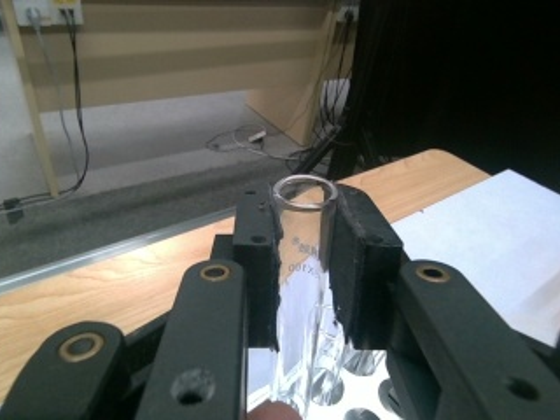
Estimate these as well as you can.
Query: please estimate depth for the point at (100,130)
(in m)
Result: The point at (100,130) sits about 1.839m away.
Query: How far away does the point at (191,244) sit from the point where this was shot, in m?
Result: 0.355m or so.
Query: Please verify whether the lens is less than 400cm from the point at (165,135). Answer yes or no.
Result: yes
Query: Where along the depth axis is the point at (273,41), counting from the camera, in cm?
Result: Somewhere near 153.7cm.
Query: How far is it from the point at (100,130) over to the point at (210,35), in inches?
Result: approx 32.5in
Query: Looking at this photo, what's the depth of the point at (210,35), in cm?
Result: That's 137.5cm.
